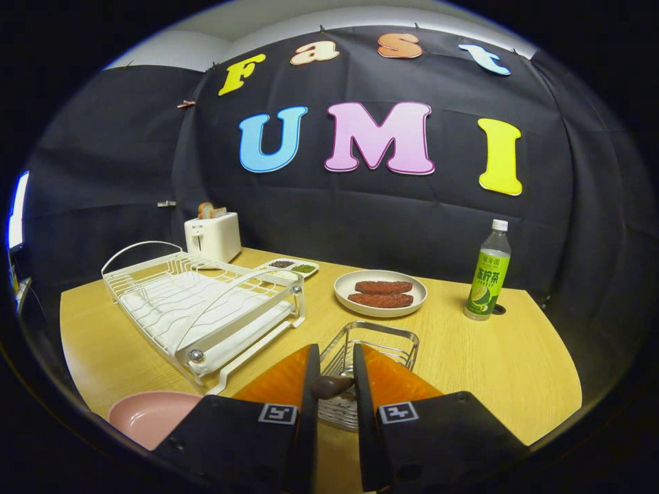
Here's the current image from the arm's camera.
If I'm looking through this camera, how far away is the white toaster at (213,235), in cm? 56.7 centimeters.
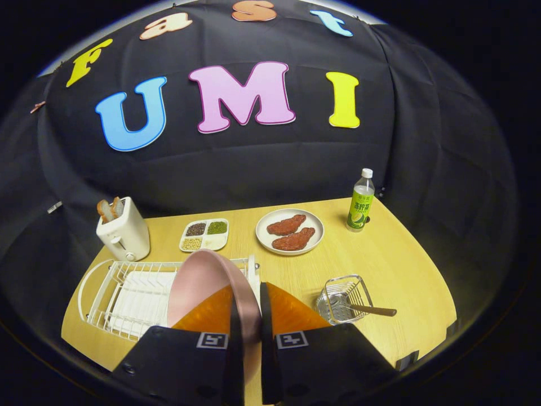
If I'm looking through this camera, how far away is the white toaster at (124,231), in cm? 38.4 centimeters.
